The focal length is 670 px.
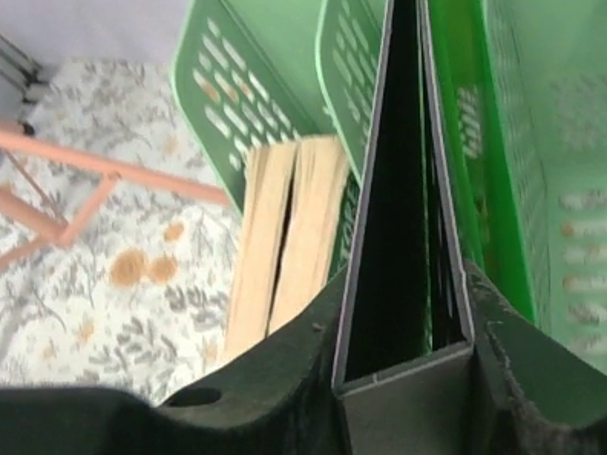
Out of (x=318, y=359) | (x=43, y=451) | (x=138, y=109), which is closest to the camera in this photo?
(x=43, y=451)

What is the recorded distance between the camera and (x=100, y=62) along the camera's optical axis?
0.841 m

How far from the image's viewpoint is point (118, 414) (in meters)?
0.038

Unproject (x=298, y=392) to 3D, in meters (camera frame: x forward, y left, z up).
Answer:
(0.076, 0.000, -0.018)

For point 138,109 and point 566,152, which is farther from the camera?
point 138,109

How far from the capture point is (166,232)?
0.675 metres

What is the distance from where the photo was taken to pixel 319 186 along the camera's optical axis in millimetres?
365

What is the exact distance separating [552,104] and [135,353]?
1.374ft

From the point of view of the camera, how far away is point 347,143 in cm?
33.7

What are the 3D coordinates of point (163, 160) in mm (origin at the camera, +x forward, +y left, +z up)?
(723, 142, 72)

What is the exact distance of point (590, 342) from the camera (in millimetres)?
459

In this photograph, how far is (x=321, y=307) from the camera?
11.2 centimetres

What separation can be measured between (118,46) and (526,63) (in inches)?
21.02

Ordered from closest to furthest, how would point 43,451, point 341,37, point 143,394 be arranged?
point 43,451
point 341,37
point 143,394

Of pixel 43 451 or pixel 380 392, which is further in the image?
pixel 380 392

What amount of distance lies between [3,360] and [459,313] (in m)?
0.665

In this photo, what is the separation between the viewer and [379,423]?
0.099 meters

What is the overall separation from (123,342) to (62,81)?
14.91 inches

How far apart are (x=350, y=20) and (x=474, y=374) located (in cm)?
28.9

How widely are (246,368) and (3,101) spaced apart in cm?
92.4

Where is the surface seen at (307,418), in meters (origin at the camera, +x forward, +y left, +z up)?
(0.074, -0.001, -0.021)

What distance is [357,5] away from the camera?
0.363 metres

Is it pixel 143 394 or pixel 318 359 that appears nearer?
pixel 318 359
